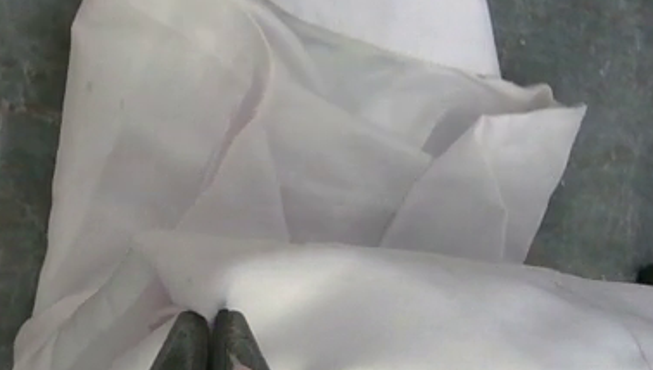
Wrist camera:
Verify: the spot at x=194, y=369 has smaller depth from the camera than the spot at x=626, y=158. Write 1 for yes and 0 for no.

1

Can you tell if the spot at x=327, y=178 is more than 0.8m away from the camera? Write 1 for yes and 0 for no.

0

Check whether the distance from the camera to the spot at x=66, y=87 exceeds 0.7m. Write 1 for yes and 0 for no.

0

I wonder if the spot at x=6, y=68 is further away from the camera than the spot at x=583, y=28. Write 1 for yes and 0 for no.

0

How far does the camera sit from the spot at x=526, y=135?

about 0.385m

